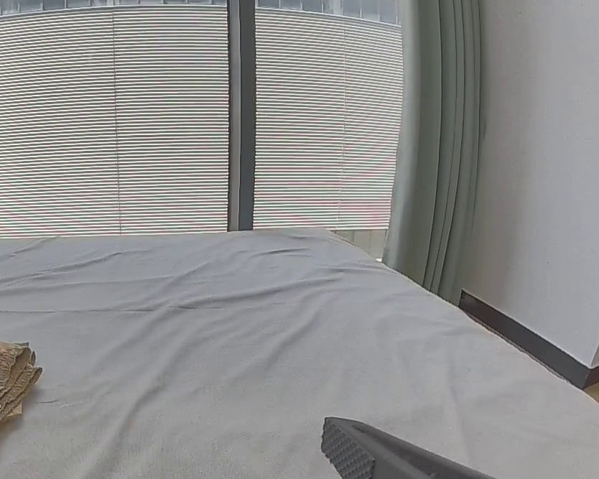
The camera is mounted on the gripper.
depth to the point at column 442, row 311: 0.96 m
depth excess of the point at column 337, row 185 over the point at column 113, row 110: 0.37 m
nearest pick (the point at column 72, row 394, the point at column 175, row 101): the point at column 72, row 394
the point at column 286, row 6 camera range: 1.43 m
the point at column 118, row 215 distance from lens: 1.43 m
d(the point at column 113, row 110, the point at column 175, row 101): 0.26 m
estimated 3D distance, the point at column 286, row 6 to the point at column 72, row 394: 1.57 m
